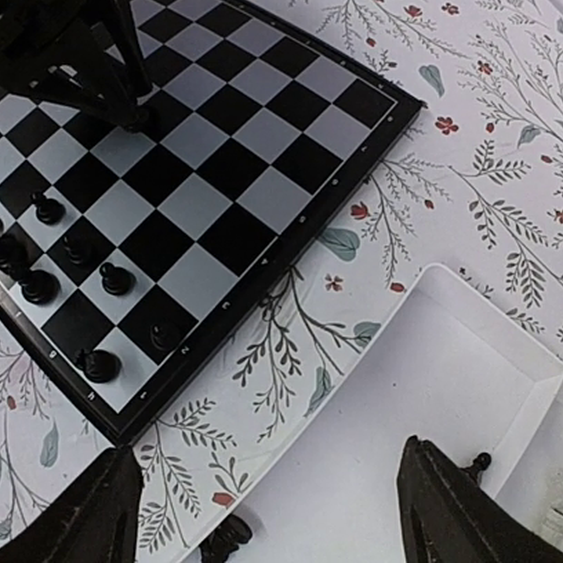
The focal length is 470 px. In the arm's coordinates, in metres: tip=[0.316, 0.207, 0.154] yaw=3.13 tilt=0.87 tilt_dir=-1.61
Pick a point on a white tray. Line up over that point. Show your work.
White tray: at (450, 373)
Spot straight below the gripper: (259, 448)
Gap right in the image ≈ 0.109 m
Gap up in the image ≈ 0.034 m
Image right, in the arm's axes = (cos(yaw), sin(yaw)) = (cos(3.13), sin(3.13)) = (-1.000, 0.012)
Image up, in the arm's axes = (-sin(yaw), cos(yaw)) = (-0.012, -1.000)
Move = gap right · image right + gap up · image up = 0.109 · (-1.000, 0.012) + 0.034 · (-0.012, -1.000) = (-0.109, -0.033) m
New position = tip + move = (0.316, 0.207) + (-0.109, -0.033) = (0.207, 0.174) m
Length of the move = √((-0.109)² + (-0.033)²) = 0.114 m
Already lined up (within 0.02 m)? 0.114 ≥ 0.02, so no
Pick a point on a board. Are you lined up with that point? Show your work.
Board: at (202, 203)
Spot straight below the gripper: (259, 448)
Gap right in the image ≈ -0.031 m
Gap up in the image ≈ 0.134 m
Image right, in the arm's axes = (cos(yaw), sin(yaw)) = (cos(3.13), sin(3.13)) = (-1.000, 0.012)
Image up, in the arm's axes = (-sin(yaw), cos(yaw)) = (-0.012, -1.000)
Move = gap right · image right + gap up · image up = -0.031 · (-1.000, 0.012) + 0.134 · (-0.012, -1.000) = (0.029, -0.134) m
New position = tip + move = (0.316, 0.207) + (0.029, -0.134) = (0.345, 0.073) m
Length of the move = √(0.029² + (-0.134)²) = 0.137 m
Lined up (within 0.02 m)? 0.137 ≥ 0.02, so no
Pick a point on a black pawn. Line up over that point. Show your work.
Black pawn: at (48, 210)
Spot straight below the gripper: (259, 448)
Gap right in the image ≈ -0.120 m
Gap up in the image ≈ 0.128 m
Image right, in the arm's axes = (cos(yaw), sin(yaw)) = (cos(3.13), sin(3.13)) = (-1.000, 0.012)
Image up, in the arm's axes = (-sin(yaw), cos(yaw)) = (-0.012, -1.000)
Move = gap right · image right + gap up · image up = -0.120 · (-1.000, 0.012) + 0.128 · (-0.012, -1.000) = (0.118, -0.129) m
New position = tip + move = (0.316, 0.207) + (0.118, -0.129) = (0.434, 0.078) m
Length of the move = √(0.118² + (-0.129)²) = 0.175 m
Already lined up (within 0.02 m)? 0.175 ≥ 0.02, so no
